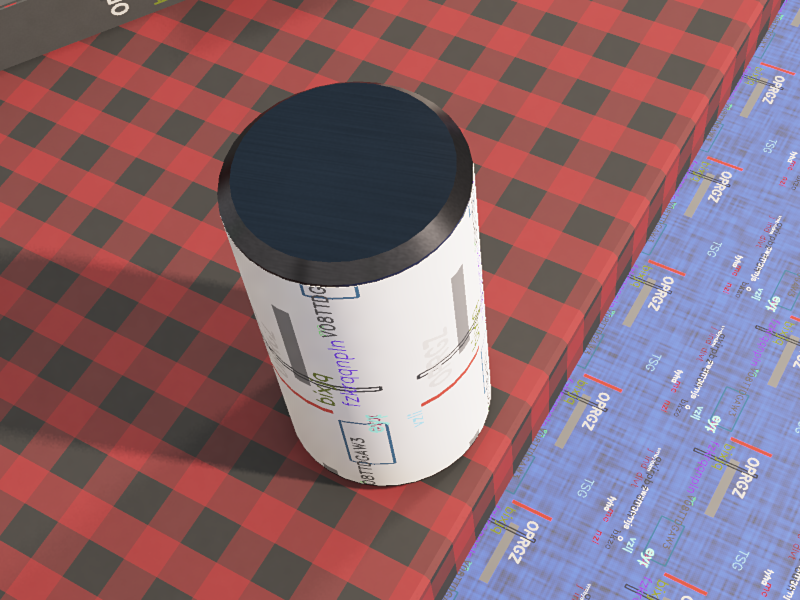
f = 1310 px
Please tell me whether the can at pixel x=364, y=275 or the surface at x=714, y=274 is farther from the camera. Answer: The surface at x=714, y=274.
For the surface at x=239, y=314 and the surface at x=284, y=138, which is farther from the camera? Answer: The surface at x=239, y=314.
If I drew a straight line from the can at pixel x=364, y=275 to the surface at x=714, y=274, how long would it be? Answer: 1113 millimeters.
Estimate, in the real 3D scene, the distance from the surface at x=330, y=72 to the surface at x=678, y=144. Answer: 138 millimeters.
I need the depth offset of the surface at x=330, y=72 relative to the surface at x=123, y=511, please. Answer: 96 millimeters.
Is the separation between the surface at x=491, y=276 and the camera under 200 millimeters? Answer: No.
